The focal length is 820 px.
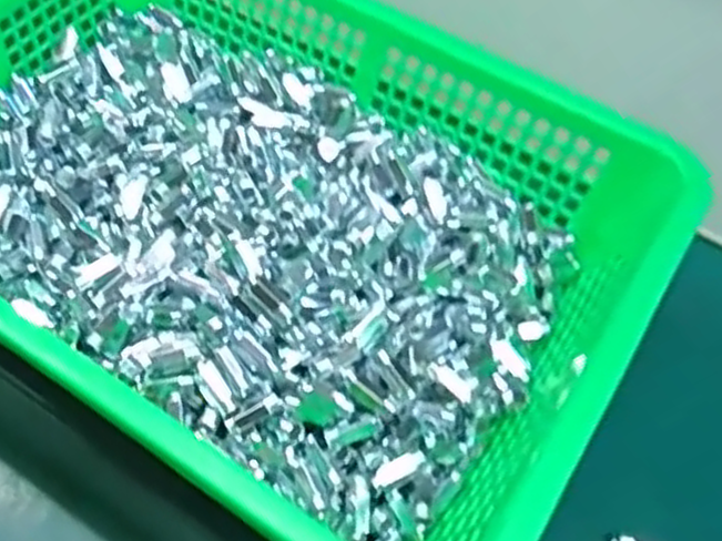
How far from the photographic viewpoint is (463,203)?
0.507m

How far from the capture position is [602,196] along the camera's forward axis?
0.496 meters

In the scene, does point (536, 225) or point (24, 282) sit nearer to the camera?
point (24, 282)

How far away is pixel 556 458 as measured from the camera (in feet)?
1.179

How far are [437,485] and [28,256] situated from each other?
0.249m

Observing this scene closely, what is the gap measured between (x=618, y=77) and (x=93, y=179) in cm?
33.3

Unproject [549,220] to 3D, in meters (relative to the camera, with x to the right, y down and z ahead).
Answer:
(0.107, -0.029, 0.521)

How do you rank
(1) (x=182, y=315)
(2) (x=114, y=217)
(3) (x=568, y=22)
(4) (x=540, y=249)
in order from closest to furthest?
1. (1) (x=182, y=315)
2. (2) (x=114, y=217)
3. (4) (x=540, y=249)
4. (3) (x=568, y=22)

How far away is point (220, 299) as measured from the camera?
0.406 m

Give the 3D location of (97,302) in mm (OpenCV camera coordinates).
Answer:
(-136, 16, 407)

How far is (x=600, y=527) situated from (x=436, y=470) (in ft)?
0.362

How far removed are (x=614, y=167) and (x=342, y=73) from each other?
0.169 m

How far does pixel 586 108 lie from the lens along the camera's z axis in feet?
1.585

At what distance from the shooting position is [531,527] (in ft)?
1.107

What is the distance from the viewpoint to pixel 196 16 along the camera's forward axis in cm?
55.5

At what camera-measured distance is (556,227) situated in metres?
0.520

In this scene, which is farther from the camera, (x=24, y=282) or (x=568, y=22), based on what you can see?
(x=568, y=22)

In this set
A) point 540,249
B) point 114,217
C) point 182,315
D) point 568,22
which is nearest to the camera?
point 182,315

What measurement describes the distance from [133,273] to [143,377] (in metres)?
0.061

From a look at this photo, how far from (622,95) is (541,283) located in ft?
0.470

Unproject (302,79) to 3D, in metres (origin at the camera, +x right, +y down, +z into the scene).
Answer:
(-0.040, -0.122, 0.535)

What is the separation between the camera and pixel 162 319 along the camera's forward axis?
0.401 metres
